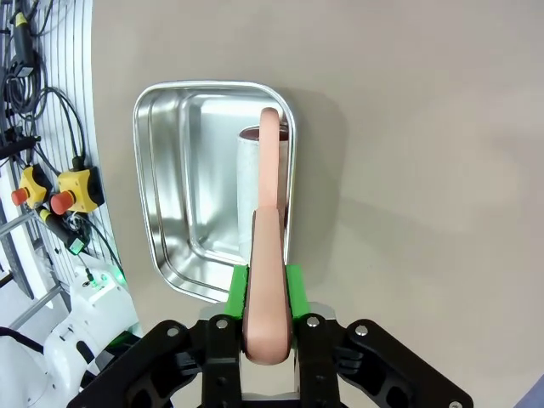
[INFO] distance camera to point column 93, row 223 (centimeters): 61.1
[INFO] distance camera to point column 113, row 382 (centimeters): 7.4
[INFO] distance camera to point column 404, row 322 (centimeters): 27.7
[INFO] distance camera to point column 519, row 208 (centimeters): 19.7
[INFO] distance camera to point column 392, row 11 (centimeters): 17.6
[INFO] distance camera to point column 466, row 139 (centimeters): 19.5
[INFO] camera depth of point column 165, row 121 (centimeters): 24.4
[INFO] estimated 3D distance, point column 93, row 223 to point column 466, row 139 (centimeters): 69.1
